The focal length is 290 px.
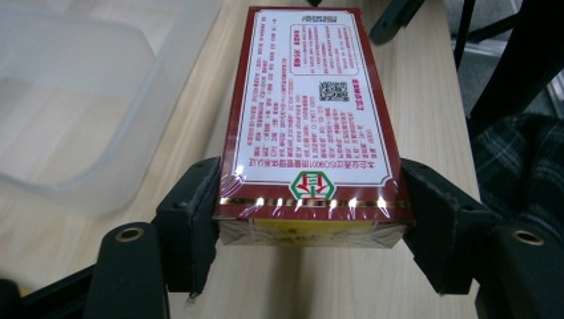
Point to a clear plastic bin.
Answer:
(85, 100)

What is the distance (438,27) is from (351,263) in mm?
232

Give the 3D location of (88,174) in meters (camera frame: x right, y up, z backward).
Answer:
(-0.114, -0.009, -0.169)

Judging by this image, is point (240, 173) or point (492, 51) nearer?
point (240, 173)

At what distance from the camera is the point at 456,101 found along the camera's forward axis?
215mm

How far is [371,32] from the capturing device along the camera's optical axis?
19.0cm

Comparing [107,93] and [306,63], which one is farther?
[107,93]

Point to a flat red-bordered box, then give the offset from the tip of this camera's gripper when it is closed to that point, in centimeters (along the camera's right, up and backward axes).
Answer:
(309, 108), offset (-0.2, 2.3, 2.2)

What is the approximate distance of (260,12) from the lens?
0.137 metres

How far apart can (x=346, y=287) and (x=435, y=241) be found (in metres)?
0.091

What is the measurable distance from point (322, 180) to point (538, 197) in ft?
0.811

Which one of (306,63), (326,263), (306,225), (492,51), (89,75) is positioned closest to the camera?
(306,225)

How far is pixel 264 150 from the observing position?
0.082 metres

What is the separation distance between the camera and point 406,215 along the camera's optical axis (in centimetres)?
7.4

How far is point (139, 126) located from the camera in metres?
0.186

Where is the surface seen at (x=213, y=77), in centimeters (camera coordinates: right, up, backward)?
(-5.0, 6.1, -21.5)

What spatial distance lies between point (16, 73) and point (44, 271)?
150mm

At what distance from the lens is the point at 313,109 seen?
90mm

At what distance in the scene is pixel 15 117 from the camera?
0.611ft
